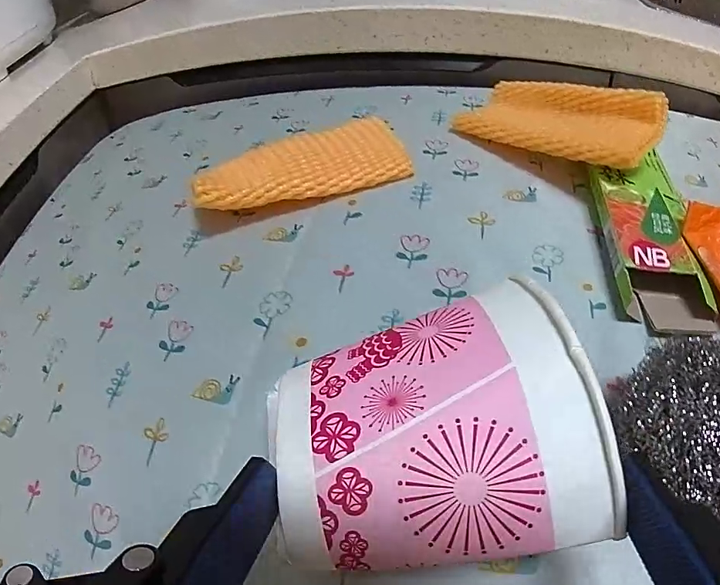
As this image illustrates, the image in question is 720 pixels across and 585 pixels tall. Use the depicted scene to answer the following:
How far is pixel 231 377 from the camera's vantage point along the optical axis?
0.200m

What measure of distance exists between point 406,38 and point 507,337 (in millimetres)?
313

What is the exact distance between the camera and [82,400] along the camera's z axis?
7.98 inches

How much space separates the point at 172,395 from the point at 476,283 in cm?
14.8

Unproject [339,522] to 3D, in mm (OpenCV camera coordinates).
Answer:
(-7, 56, 107)

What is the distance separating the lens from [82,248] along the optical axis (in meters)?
0.285

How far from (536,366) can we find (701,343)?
0.084m

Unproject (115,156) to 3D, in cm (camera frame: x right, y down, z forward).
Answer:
(-22.1, -12.1, 37.1)

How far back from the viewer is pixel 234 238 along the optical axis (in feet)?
0.864

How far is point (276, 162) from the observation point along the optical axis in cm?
27.3

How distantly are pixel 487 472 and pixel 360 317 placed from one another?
12.0 centimetres

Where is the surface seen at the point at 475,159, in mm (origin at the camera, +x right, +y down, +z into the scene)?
(71, -85, 286)

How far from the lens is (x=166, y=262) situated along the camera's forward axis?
10.20 inches

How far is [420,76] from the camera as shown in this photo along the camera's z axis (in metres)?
0.370

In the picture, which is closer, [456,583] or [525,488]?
[525,488]

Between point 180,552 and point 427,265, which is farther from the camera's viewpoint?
point 427,265

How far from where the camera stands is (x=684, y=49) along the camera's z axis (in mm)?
287

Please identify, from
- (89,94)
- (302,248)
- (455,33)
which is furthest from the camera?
(89,94)

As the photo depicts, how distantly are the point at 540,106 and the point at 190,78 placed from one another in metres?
0.313

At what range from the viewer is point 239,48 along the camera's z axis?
0.367 metres

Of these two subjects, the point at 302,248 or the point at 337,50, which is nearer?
the point at 302,248

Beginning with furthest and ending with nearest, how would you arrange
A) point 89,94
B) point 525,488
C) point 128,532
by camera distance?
point 89,94 → point 128,532 → point 525,488

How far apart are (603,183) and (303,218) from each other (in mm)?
165
